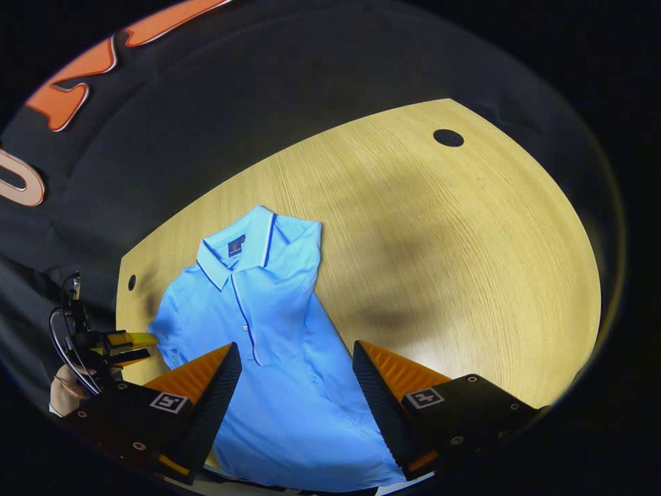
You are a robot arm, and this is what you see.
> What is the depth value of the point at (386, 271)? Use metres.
About 0.252 metres.
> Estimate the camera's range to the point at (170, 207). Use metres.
About 0.434 metres.
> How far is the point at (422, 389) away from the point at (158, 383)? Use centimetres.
About 12.8 centimetres.
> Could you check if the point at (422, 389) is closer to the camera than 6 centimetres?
No.
